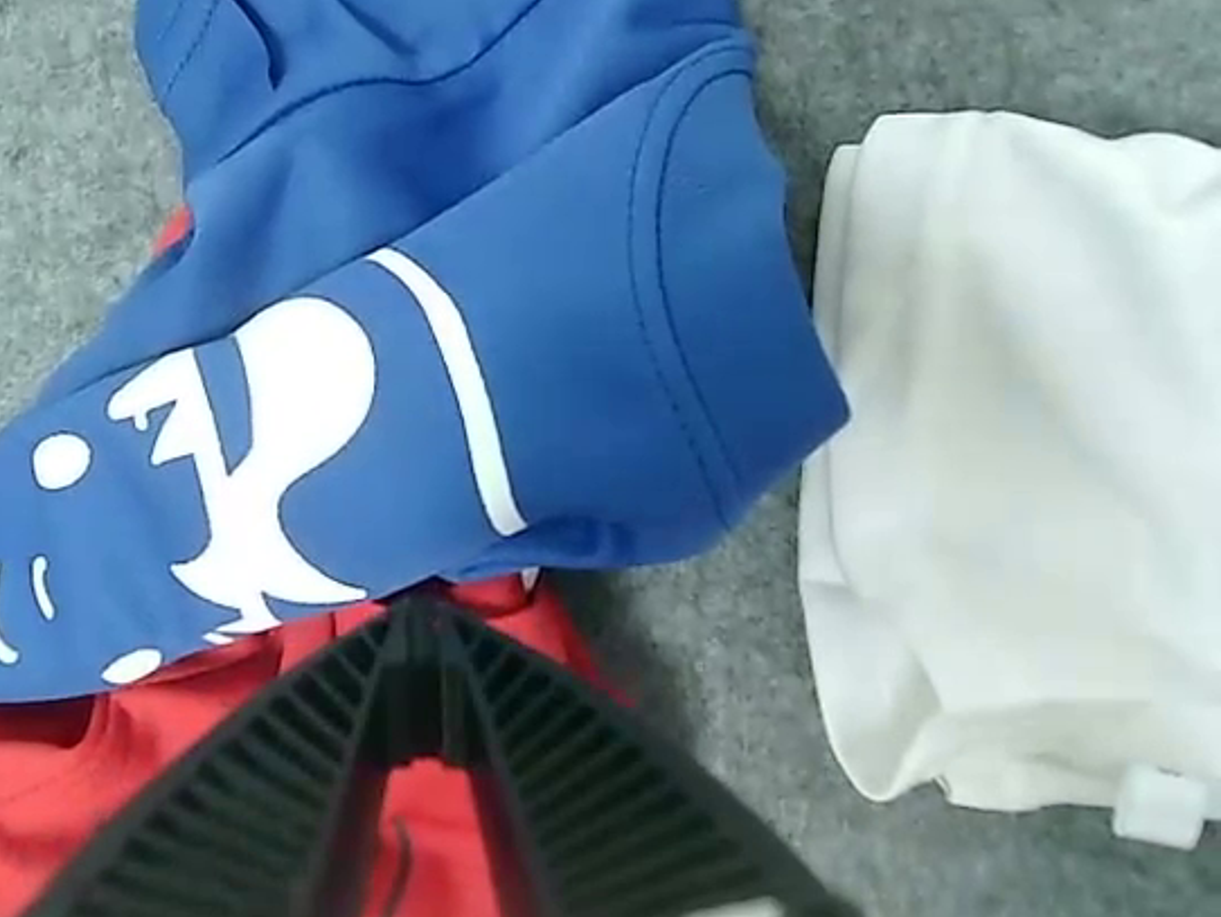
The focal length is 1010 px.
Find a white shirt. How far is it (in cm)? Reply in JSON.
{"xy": [1019, 481], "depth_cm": 18.7}
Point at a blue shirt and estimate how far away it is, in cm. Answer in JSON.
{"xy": [458, 253], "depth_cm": 17.2}
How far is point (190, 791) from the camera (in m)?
0.10
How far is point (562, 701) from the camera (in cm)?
11.1
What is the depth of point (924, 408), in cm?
19.4
